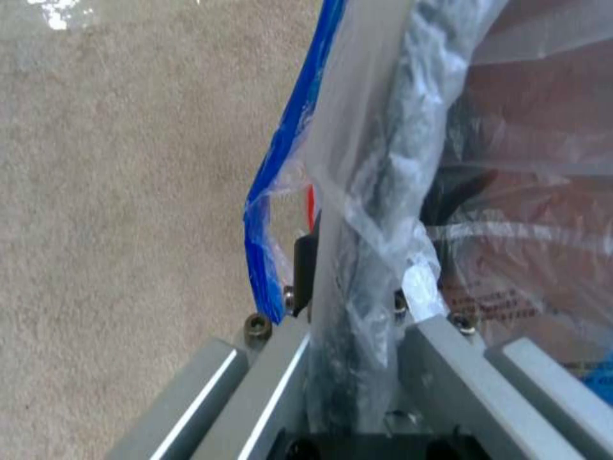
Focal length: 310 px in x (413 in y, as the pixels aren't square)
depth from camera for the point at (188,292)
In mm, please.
390 mm
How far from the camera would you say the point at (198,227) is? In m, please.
0.39 m
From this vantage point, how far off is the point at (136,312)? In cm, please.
38 cm
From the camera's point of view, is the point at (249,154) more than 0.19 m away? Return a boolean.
true
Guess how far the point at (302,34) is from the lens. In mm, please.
418 mm
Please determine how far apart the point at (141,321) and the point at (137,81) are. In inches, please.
8 in
